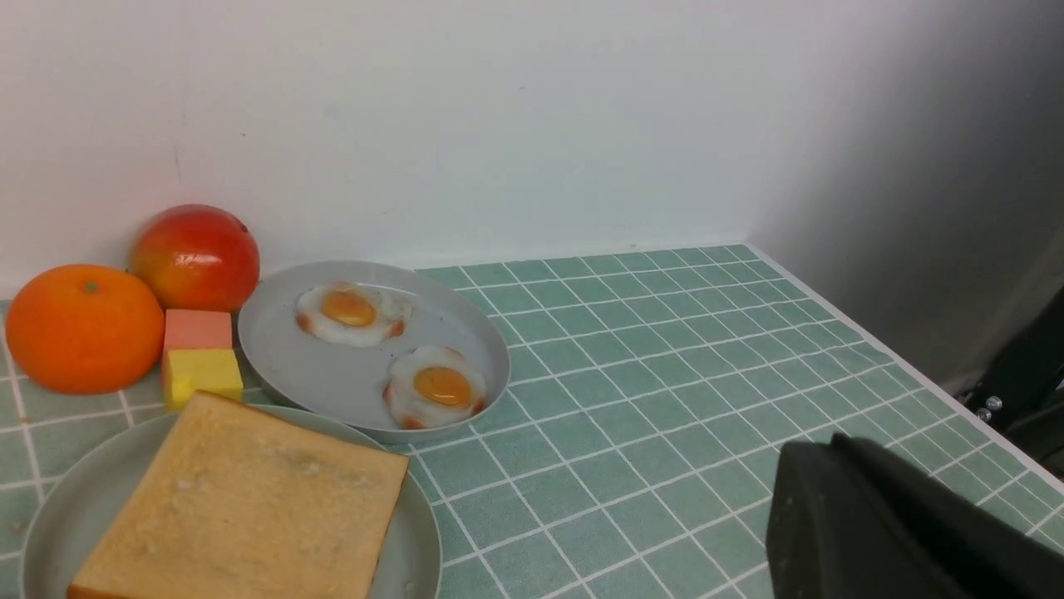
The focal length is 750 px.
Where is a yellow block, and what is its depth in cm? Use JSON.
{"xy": [201, 368], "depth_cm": 41.8}
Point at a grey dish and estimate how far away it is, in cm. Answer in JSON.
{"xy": [327, 377], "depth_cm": 48.6}
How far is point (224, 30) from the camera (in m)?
0.438
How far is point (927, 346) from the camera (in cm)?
151.1
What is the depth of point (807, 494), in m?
0.100
